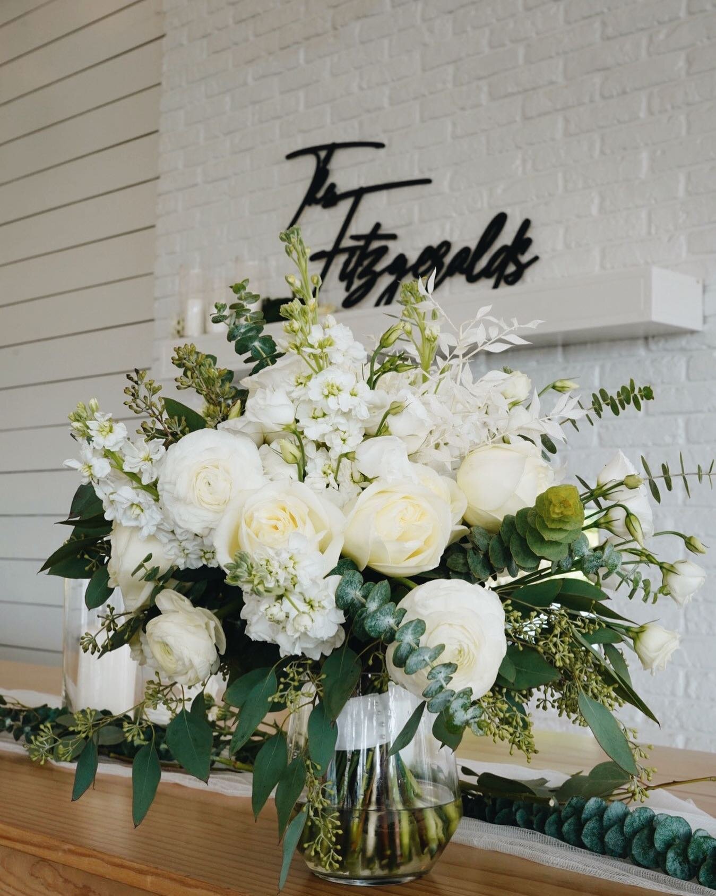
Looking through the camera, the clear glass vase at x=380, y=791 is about 1.14 m away.
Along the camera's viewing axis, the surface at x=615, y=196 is 3.05 m out.
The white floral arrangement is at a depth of 1.09 m.
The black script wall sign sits 3.56 m from the camera.
